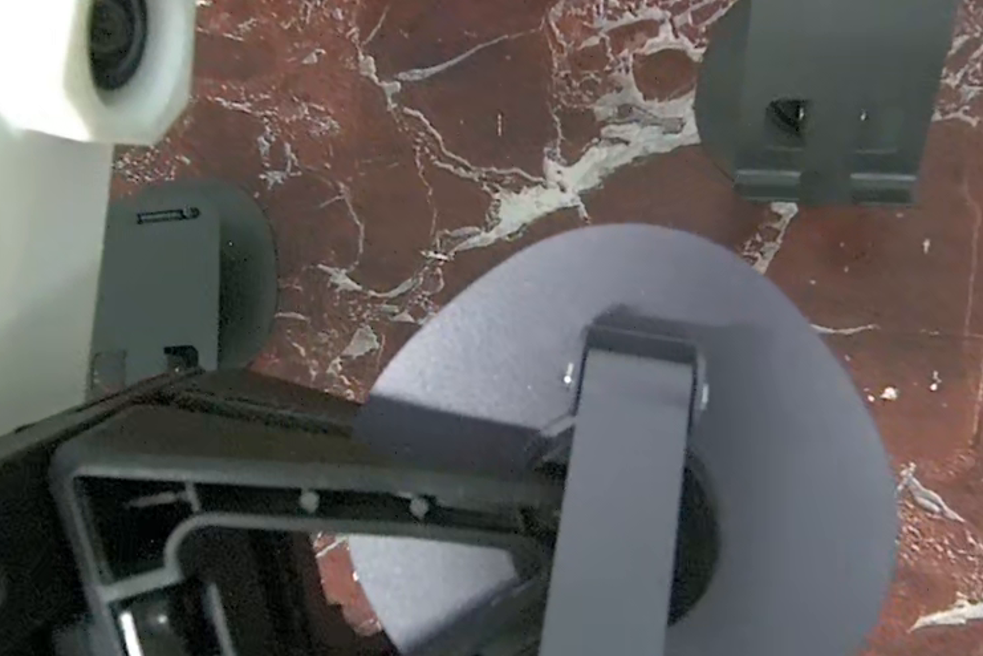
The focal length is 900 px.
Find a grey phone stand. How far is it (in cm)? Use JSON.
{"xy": [797, 458], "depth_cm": 13.7}
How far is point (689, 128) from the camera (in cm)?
33.6
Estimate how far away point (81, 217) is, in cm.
14.8
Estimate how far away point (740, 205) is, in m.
0.328
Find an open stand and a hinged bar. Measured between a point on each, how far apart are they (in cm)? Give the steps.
Open stand: at (833, 59), depth ≈ 27.0 cm
Hinged bar: at (606, 612), depth ≈ 11.4 cm
Difference across the image ≈ 13.6 cm
Depth difference = 27.0 − 11.4 = 15.6 cm
Straight-line distance = √(difference across the image² + depth difference²) = √(13.6² + 15.6²) = 20.7 cm
